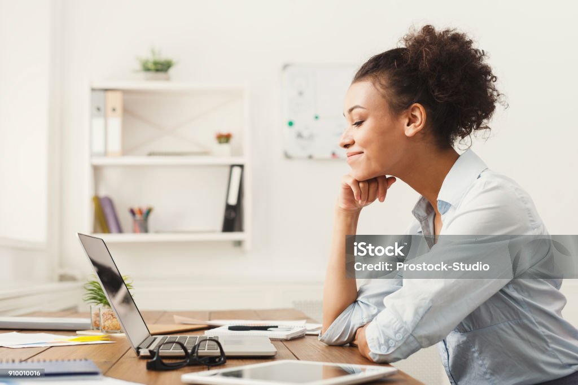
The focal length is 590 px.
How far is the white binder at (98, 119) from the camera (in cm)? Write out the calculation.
Edge pixels: (98, 90), (98, 156)
True size ≈ 31.9 cm
Size in the image = 156 - 90 = 66 px
Distance = focal length * true size / size in the image = 590 * 31.9 / 66 = 285.2 cm
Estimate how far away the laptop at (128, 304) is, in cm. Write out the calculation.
Edge pixels: (77, 236), (276, 354)
True size ≈ 41.9 cm
Size in the image = sqrt((276 - 77)^2 + (354 - 236)^2) = 231 px
Distance = focal length * true size / size in the image = 590 * 41.9 / 231 = 107.0 cm
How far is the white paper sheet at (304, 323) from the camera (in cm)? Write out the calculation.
Edge pixels: (173, 316), (321, 328)
True size ≈ 38.4 cm
Size in the image = sqrt((321 - 173)^2 + (328 - 316)^2) = 148 px
Distance = focal length * true size / size in the image = 590 * 38.4 / 148 = 153.1 cm
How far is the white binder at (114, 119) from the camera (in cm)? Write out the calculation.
Edge pixels: (114, 90), (114, 156)
True size ≈ 31.9 cm
Size in the image = 156 - 90 = 66 px
Distance = focal length * true size / size in the image = 590 * 31.9 / 66 = 285.2 cm
